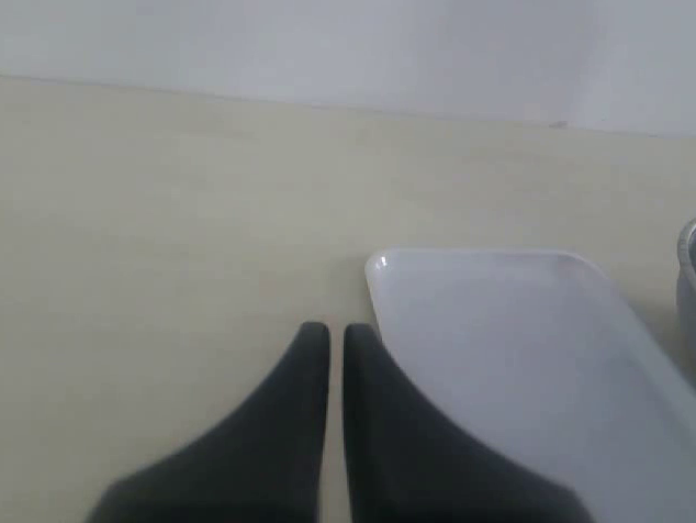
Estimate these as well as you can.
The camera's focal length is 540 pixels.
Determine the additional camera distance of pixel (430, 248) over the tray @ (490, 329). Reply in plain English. By about 6.1 centimeters.
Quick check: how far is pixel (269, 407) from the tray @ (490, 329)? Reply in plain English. I'd say 32.2 centimeters.
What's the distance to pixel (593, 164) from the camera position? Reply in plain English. It's roughly 62.0 centimeters from the lens.
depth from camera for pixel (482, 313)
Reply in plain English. The depth is 39.3 centimeters.
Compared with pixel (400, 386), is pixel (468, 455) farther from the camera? No.
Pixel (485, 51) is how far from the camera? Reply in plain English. About 61.8 centimeters.
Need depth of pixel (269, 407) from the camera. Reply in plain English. Around 8.0 centimeters.
